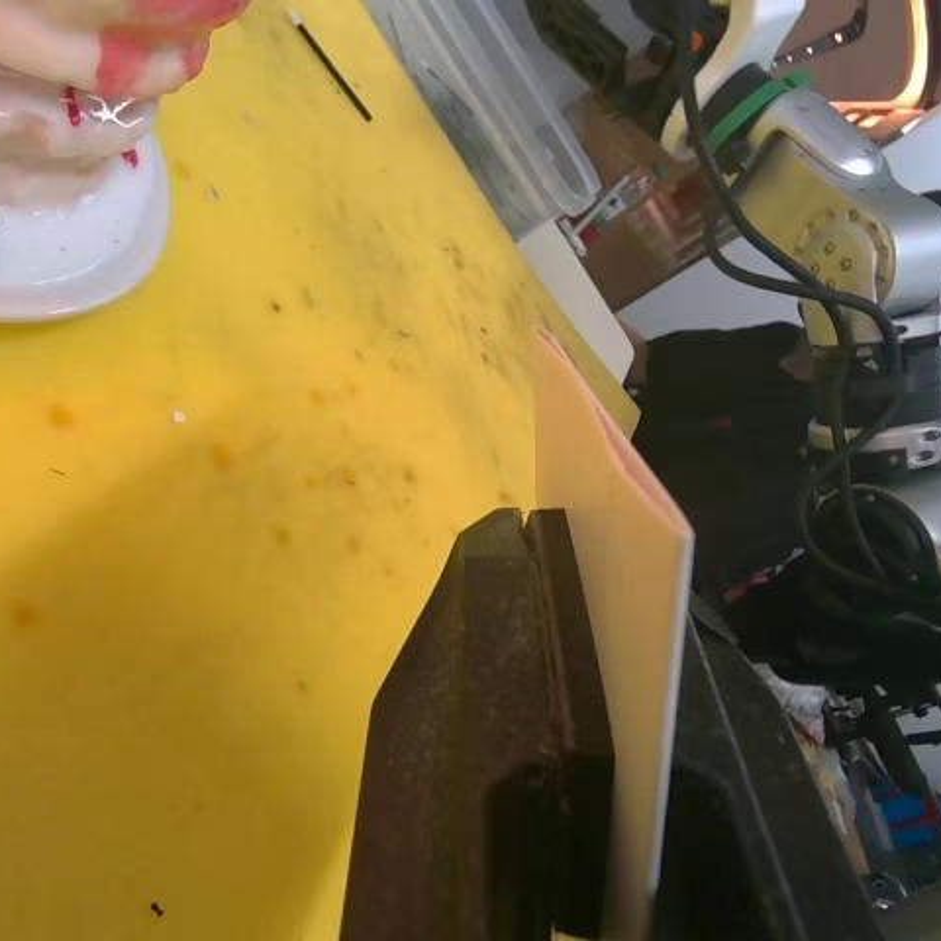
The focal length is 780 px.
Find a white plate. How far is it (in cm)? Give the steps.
Position in the image: (55, 263)
Opposite edges: (3, 208), (38, 320)
Size in the image = √((38 − 3)² + (320 − 208)²) = 117 px
Real size ≈ 2.1 cm
Depth = focal length × real size / size in the image = 780 × 2.1 / 117 = 14.0 cm
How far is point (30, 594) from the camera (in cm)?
12.1
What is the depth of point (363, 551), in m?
0.20
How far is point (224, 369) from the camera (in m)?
0.19
